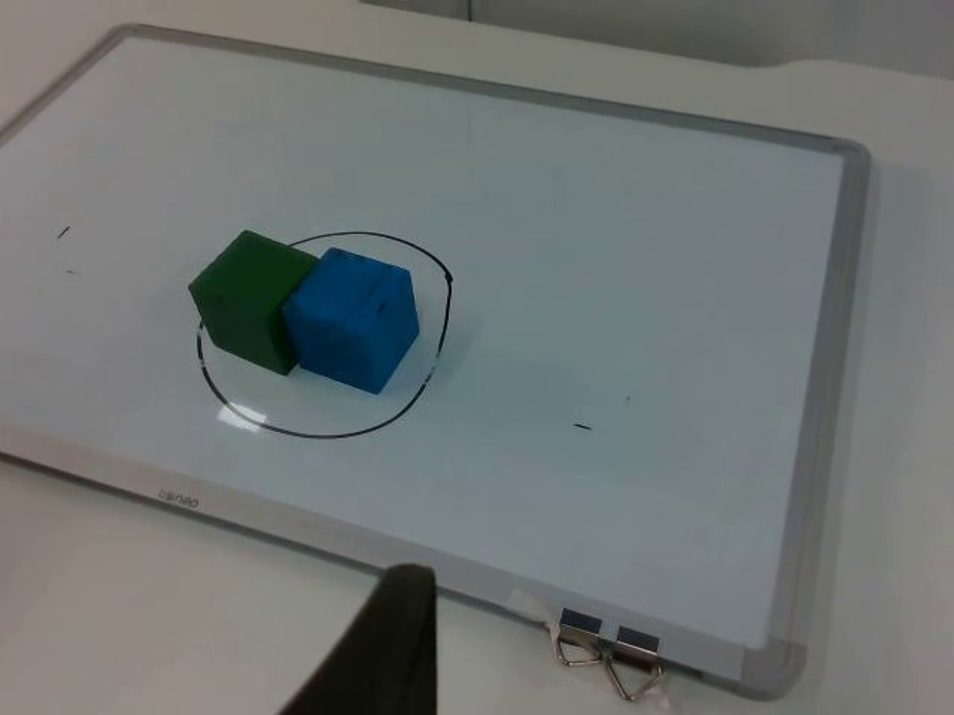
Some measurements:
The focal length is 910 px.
Q: is the blue cube @ column 352, row 326 thinner than 40 millimeters across
True or false?
A: false
Q: Based on this photo, what's the distance between the green cube @ column 240, row 294 and the blue cube @ column 352, row 326? In mm, please.
A: 66
Q: Estimate the distance from the camera to the green cube @ column 240, row 294. In mm, please.
A: 474
